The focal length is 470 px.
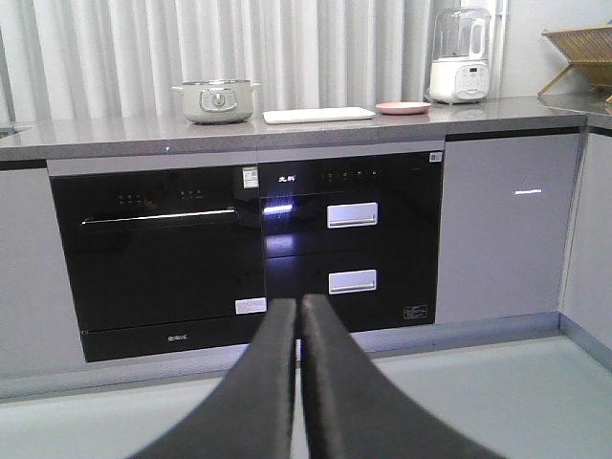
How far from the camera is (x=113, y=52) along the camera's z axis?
184.8 centimetres

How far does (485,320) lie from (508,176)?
53.6 cm

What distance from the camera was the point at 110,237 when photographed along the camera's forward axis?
138.9 centimetres

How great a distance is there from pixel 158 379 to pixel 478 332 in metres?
1.132

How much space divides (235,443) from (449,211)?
5.103 feet

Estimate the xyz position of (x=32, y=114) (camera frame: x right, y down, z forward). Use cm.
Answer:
(-103.1, -37.0, 185.2)

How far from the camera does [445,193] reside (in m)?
1.509

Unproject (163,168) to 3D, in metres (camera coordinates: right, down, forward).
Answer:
(-0.383, -0.116, 1.360)

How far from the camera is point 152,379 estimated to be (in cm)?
157.5

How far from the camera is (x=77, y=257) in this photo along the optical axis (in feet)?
4.572

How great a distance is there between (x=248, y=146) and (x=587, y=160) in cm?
107.3

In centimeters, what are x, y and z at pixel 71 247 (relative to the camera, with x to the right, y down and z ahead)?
(-65.5, 11.2, 138.1)

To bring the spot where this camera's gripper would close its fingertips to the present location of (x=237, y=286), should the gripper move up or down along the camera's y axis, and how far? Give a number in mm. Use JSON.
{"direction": "down", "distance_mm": 218}

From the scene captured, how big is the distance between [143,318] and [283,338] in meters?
1.508

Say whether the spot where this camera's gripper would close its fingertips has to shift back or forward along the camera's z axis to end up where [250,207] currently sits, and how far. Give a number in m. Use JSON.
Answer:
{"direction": "forward", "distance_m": 1.315}

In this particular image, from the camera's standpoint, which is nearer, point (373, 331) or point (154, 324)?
point (154, 324)

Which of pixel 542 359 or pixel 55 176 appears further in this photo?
pixel 542 359

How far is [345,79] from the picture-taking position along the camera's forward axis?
1.971m

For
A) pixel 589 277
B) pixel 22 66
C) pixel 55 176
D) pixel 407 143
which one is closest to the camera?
pixel 55 176

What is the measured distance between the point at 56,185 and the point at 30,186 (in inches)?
2.75

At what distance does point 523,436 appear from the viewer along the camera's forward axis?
130.6 cm

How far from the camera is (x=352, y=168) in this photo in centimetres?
144.7

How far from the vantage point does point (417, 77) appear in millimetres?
2046

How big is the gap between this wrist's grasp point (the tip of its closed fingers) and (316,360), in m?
0.033

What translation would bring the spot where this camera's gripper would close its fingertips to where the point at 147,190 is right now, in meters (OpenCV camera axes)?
(-0.431, -0.083, 1.252)

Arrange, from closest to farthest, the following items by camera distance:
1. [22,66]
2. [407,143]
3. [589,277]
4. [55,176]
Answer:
1. [55,176]
2. [407,143]
3. [589,277]
4. [22,66]
